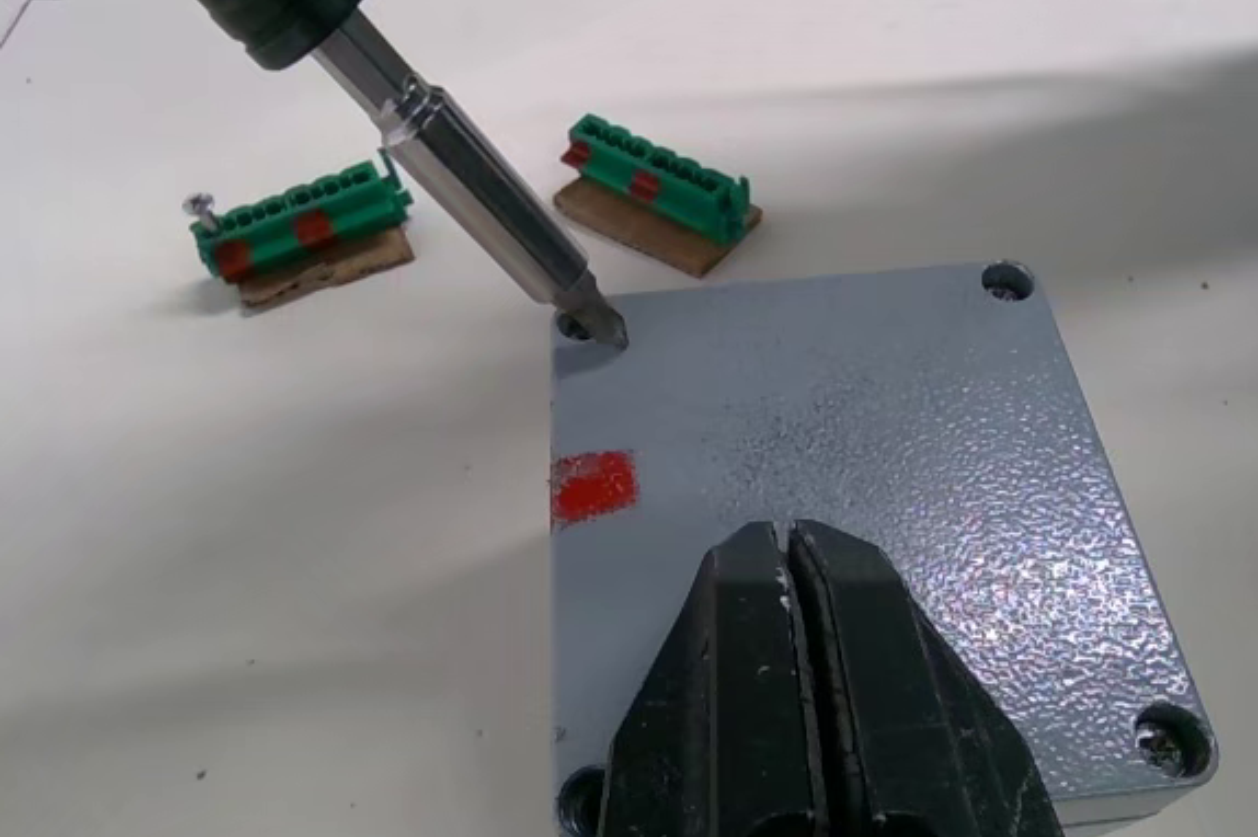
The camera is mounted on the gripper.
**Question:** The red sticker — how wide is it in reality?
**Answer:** Around 11 millimeters.

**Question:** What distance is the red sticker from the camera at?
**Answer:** Around 106 millimeters.

